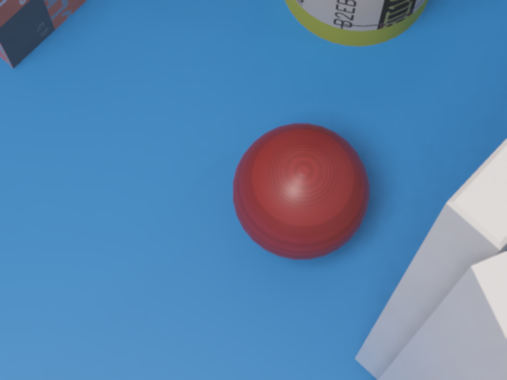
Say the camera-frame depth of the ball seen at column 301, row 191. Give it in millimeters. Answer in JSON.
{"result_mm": 395}
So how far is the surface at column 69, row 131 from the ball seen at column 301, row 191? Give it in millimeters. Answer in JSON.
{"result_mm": 111}
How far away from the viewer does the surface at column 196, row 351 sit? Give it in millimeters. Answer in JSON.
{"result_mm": 428}
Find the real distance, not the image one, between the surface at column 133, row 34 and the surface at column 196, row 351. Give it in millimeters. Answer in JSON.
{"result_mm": 133}
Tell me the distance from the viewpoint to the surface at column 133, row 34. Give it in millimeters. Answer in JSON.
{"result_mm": 466}
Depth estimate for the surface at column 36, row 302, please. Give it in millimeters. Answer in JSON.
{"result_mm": 434}
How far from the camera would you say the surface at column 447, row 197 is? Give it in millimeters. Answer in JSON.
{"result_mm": 446}
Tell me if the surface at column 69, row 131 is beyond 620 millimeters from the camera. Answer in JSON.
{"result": false}
